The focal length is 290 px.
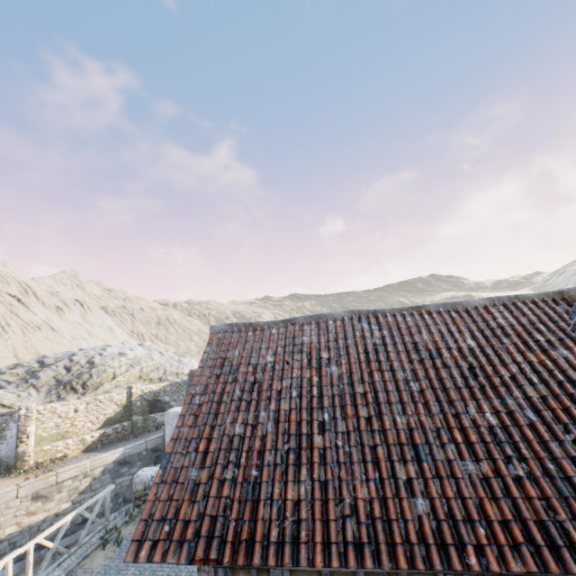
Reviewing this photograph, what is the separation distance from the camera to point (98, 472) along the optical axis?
1562cm

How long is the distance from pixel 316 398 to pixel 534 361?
12.3 feet

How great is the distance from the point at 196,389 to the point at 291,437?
2246 mm

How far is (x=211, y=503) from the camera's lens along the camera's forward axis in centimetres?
401

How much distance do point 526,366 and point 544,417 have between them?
960 mm

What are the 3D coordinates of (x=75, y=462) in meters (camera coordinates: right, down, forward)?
(-11.61, 9.50, 15.71)

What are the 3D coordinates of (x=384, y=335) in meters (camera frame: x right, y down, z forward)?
(1.99, 0.97, 5.94)

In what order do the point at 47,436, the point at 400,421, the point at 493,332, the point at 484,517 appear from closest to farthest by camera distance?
the point at 484,517, the point at 400,421, the point at 493,332, the point at 47,436

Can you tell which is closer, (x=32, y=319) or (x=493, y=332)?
(x=493, y=332)

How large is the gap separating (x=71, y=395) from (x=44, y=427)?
639cm

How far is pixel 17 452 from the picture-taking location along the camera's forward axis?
1488cm

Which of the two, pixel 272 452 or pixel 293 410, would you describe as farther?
pixel 293 410

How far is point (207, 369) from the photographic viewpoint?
605 cm

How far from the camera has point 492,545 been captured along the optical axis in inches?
127

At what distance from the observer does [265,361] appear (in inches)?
236

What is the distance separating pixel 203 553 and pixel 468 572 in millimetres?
3078

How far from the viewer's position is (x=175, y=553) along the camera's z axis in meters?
3.65

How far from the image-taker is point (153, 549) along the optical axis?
3.75m

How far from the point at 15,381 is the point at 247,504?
29.5 metres

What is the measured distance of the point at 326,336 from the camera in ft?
20.6

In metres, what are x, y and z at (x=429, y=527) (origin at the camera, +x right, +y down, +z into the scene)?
(1.67, 2.83, 3.40)

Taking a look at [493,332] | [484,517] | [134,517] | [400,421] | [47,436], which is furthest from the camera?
[47,436]

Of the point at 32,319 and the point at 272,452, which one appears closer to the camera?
the point at 272,452
